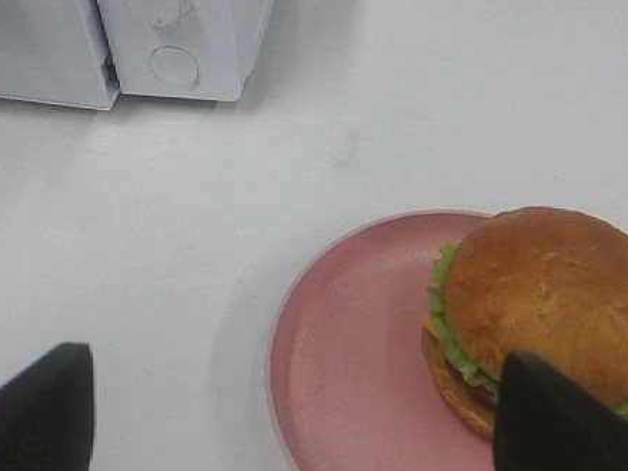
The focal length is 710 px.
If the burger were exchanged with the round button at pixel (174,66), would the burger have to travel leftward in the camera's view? yes
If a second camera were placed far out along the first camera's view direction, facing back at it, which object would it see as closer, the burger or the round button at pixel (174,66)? the round button
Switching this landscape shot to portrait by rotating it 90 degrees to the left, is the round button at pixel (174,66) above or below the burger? below
